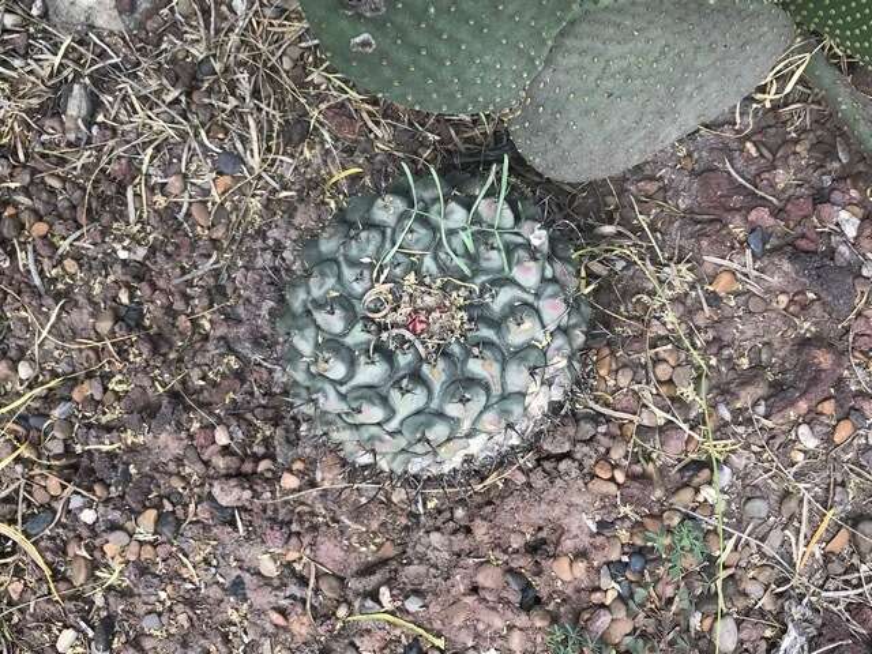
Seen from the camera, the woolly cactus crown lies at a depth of 555 millimetres.
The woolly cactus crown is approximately 117 millimetres in width.
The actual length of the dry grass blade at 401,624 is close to 46 millimetres.
